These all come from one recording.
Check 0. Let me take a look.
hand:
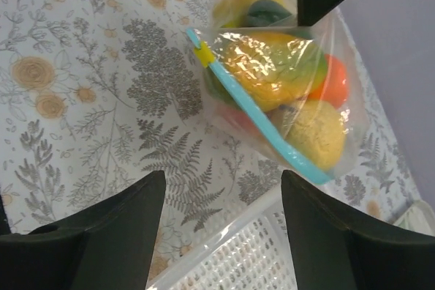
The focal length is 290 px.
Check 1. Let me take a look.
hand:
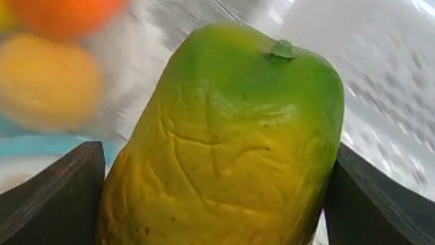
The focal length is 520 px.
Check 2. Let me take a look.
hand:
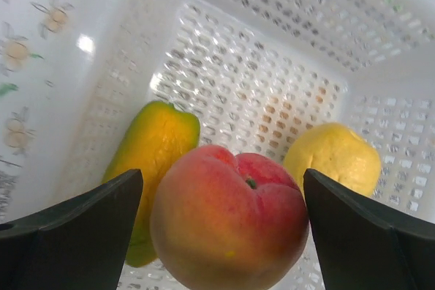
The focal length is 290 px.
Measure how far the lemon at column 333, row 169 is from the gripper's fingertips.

roughly 10.4 cm

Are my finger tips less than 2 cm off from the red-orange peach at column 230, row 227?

no

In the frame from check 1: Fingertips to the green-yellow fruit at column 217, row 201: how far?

The fingertips are 3.5 cm from the green-yellow fruit at column 217, row 201.

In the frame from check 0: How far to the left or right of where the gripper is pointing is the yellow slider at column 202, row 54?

Should be 1.4 cm to the left.

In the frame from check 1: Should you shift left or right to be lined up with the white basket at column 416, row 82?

My answer: right.

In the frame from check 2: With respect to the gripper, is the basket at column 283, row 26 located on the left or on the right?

Right, that's it.

